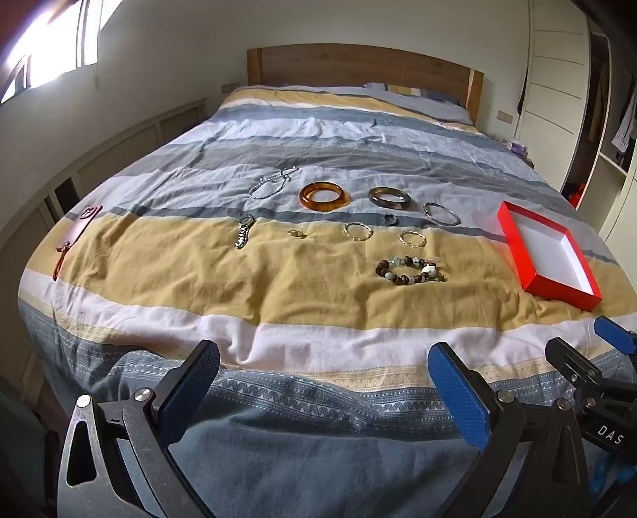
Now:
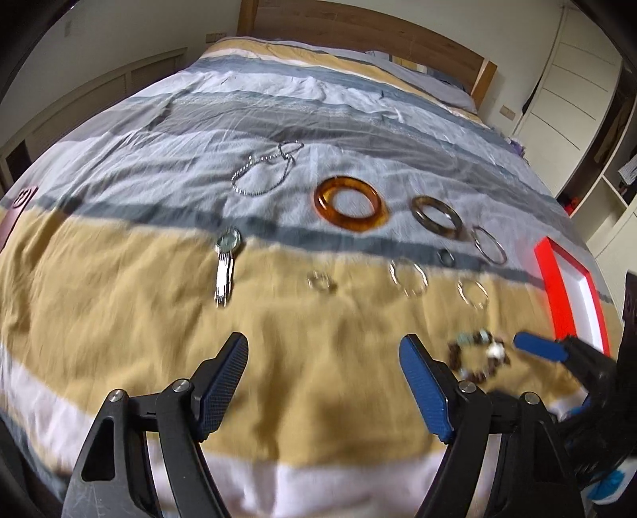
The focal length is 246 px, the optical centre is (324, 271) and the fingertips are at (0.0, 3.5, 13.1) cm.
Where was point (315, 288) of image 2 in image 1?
[292, 235]
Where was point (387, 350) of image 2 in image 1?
[330, 260]
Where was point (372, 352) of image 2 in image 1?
[320, 260]
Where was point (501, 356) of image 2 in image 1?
[433, 272]
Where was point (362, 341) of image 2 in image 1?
[314, 255]
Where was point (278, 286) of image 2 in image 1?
[271, 236]
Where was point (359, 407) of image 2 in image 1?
[307, 284]
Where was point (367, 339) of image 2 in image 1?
[317, 254]
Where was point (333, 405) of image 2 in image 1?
[291, 283]
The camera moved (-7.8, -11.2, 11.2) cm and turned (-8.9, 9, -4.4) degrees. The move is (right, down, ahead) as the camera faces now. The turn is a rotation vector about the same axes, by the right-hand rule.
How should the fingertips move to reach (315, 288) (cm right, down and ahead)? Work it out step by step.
Same point in image 1: (292, 235)
Lens distortion: small
With the camera's turn undone = (292, 235) rotated by (8.9, -9, 4.4) degrees = (254, 189)
Shift in y = 189 - 288 = -99 px
Pixels from centre = 189 - 271 = -82 px
Depth = (focal length × move down - pixels from centre × move ahead) / shift = (246 × (-11.2) - (-82) × 11.2) / (-99) = (-2755.2 - (-918.4)) / (-99) = -1836.8 / (-99) = 18.6 cm
Right of the camera = (x - centre x) × depth / focal length = (315 - 324) × 18.6 / 246 = -0.7 cm
Down from the camera = (y - centre y) × depth / focal length = (288 - 271) × 18.6 / 246 = 1.3 cm
From the fingertips = (right, down, depth) - fingertips = (-0.7, 1.3, 18.6) - (0.0, 3.5, 13.1) = (-0.7, -2.2, 5.5) cm
If I closed now, would that point be between the fingertips? no
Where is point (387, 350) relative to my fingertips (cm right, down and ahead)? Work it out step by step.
Same point in image 1: (330, 260)
Lens distortion: small
With the camera's turn undone = (330, 260) rotated by (8.9, -9, 4.4) degrees = (293, 220)
Shift in y = 220 - 350 = -130 px
Pixels from centre = 220 - 271 = -51 px
Depth = (focal length × move down - pixels from centre × move ahead) / shift = (246 × (-11.2) - (-51) × 11.2) / (-130) = (-2755.2 - (-571.2)) / (-130) = -2184 / (-130) = 16.8 cm
Right of the camera ≈ 4.6 cm
Down from the camera ≈ 5.7 cm
From the fingertips = (right, down, depth) - fingertips = (4.6, 5.7, 16.8) - (0.0, 3.5, 13.1) = (4.6, 2.2, 3.7) cm
If I closed now, would that point be between the fingertips? no
